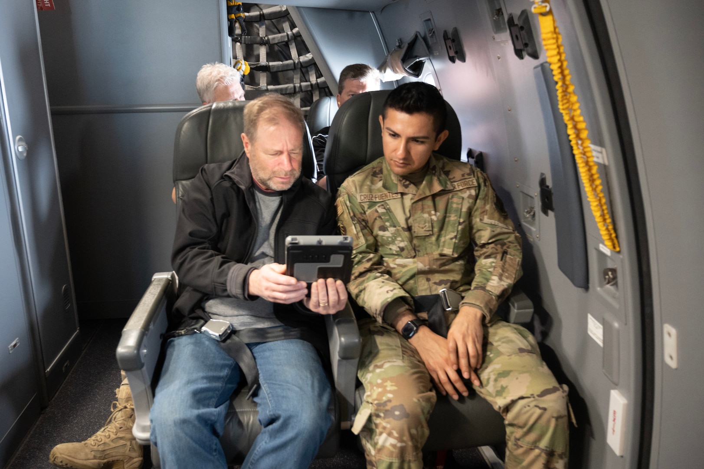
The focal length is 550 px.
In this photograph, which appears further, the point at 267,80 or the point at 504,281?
the point at 267,80

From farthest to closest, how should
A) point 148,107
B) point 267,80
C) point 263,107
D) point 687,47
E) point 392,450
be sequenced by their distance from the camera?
point 267,80
point 148,107
point 263,107
point 392,450
point 687,47

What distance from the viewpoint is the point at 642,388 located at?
5.25ft

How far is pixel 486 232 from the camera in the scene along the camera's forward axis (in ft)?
7.31

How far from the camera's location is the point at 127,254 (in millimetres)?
3639

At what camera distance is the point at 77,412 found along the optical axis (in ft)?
8.93

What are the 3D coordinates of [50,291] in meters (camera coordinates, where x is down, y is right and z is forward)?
(0.30, -1.57, 2.86)

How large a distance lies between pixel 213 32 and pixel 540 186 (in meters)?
2.29

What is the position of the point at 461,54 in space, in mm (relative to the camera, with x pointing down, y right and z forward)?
(-974, 596, 2980)

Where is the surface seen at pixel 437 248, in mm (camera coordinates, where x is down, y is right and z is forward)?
(56, 354, 2264)

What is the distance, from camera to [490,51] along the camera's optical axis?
2.50m

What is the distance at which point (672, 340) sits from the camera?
1434mm

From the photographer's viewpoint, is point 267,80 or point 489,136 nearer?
point 489,136

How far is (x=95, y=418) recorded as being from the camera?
2.69m

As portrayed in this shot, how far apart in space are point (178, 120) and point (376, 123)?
1.60 metres

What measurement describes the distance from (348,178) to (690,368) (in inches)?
54.7

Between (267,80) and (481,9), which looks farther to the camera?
(267,80)

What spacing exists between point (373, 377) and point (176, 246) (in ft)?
2.79

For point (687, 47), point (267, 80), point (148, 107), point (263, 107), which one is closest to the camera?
point (687, 47)

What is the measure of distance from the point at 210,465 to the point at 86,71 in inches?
104

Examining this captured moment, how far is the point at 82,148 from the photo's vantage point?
3.41 m

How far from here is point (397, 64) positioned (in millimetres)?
4168

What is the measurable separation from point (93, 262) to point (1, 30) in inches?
62.6
